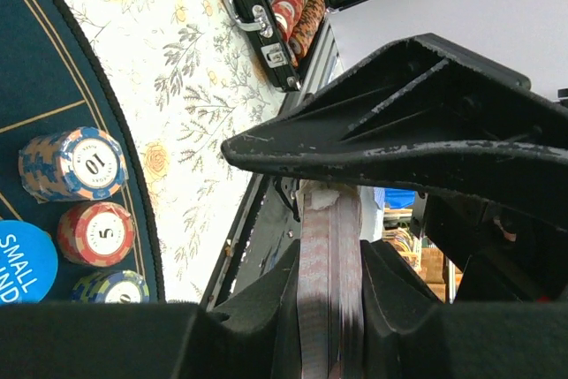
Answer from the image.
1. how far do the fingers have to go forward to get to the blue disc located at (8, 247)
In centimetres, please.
2.1 cm.
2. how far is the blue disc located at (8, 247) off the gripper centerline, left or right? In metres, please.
0.167 m left.
